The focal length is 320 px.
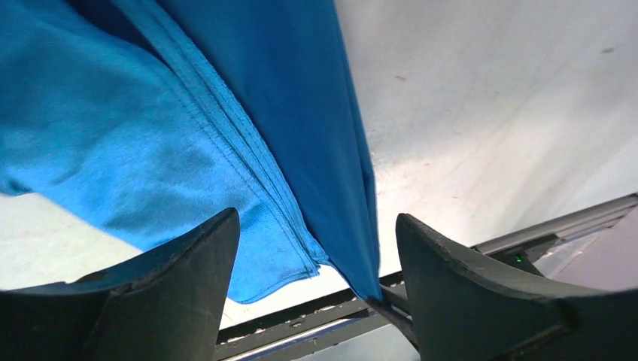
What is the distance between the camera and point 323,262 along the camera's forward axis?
244mm

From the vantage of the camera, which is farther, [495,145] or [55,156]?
[495,145]

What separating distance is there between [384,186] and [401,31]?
0.12 m

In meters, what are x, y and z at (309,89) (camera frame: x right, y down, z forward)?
(-0.005, -0.041, 0.141)

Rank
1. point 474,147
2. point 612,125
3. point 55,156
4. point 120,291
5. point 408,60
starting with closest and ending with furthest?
point 120,291
point 55,156
point 408,60
point 474,147
point 612,125

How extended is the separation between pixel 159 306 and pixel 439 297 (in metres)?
0.08

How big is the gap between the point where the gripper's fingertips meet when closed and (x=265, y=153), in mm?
49

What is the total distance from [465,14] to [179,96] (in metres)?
0.15

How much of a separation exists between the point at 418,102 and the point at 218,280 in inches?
6.22

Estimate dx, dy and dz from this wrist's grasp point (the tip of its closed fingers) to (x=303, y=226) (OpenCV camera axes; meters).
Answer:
(-0.010, 0.012, 0.066)

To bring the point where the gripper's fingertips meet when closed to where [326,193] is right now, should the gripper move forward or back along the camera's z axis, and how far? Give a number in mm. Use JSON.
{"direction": "forward", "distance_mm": 25}

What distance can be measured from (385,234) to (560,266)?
607 millimetres

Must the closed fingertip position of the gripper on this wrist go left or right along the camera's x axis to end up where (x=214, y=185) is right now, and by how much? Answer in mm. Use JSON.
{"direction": "left", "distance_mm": 56}

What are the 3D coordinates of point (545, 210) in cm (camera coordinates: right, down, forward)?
(30.0, 3.8, 42.8)

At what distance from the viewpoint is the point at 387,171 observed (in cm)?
24.2

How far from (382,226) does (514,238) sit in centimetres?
27.1

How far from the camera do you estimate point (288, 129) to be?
0.16m

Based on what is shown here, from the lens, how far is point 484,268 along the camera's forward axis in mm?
83

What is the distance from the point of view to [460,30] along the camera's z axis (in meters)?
0.18

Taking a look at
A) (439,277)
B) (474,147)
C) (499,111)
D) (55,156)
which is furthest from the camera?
(474,147)

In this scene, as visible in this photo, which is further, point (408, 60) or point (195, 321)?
point (408, 60)

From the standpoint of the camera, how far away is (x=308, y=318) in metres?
0.36

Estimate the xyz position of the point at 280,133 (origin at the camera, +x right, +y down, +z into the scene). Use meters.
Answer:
(-0.020, -0.024, 0.162)

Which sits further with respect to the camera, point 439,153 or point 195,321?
point 439,153

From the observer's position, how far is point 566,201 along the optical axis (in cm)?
43.6

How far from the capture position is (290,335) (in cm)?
38.1

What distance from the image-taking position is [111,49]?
115 millimetres
